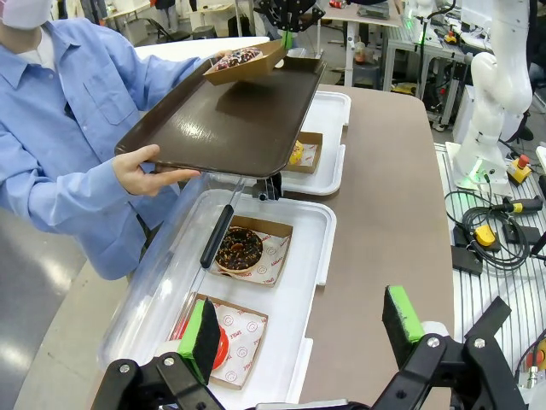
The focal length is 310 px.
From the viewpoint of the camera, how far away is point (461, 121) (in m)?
2.079

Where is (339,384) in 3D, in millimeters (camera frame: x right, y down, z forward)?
(104, 273, 422)

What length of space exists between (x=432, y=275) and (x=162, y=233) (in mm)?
538

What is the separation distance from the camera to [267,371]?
43.8cm

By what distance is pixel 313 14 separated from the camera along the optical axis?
493 millimetres

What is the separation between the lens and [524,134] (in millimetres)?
2205

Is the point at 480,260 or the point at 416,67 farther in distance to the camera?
the point at 416,67

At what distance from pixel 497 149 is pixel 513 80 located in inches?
10.82

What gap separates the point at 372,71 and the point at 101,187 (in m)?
2.600

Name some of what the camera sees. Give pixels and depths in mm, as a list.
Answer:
- box [242, 62]: 523 mm
- tray [213, 124]: 525 mm

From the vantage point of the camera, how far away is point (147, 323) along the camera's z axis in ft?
1.587

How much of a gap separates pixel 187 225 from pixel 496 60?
0.925 metres

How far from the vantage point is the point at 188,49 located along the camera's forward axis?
1.459 meters

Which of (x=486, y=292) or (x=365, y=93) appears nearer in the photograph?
(x=486, y=292)

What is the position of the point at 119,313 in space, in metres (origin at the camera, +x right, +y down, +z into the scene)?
(-0.269, 0.182, 0.477)

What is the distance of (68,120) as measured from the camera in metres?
0.461

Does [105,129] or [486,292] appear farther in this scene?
[486,292]

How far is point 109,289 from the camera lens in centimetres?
138.3
